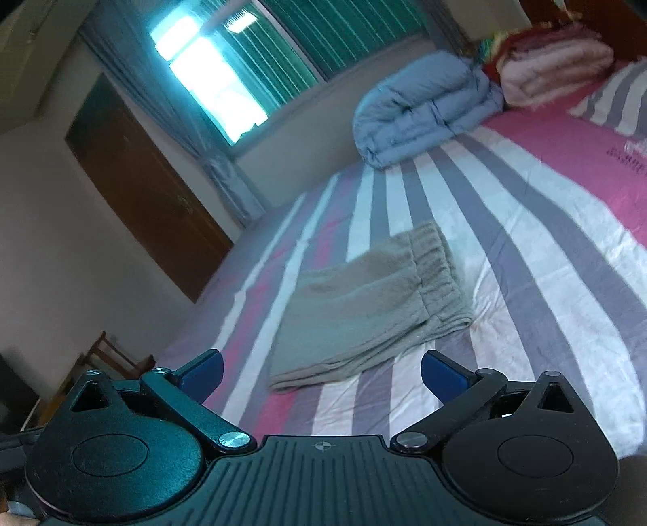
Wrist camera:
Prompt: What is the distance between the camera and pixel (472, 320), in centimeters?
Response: 36.2 cm.

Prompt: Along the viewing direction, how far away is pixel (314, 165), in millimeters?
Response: 1811 mm.

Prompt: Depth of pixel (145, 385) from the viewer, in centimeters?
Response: 7.6 cm.

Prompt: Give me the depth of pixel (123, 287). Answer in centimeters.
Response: 209.9 cm.

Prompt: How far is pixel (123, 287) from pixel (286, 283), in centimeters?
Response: 204.3 cm.

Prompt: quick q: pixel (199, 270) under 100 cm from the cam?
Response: No.

